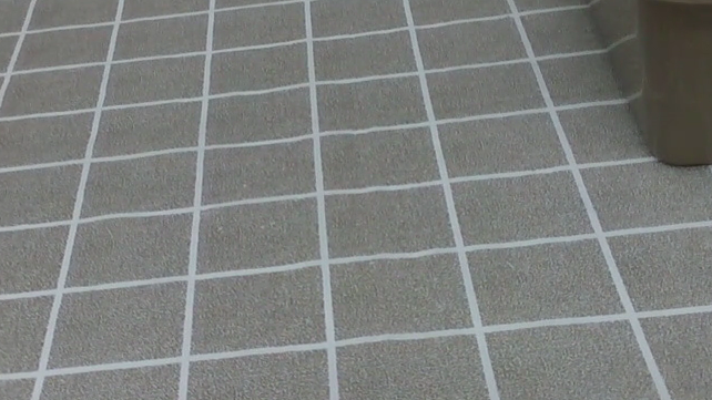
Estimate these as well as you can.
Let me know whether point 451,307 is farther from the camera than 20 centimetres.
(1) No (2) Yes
2
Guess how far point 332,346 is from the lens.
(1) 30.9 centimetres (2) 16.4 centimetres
1
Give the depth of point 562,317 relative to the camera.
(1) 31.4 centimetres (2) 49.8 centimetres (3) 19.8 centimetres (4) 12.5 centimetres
1
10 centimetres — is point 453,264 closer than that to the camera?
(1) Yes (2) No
2
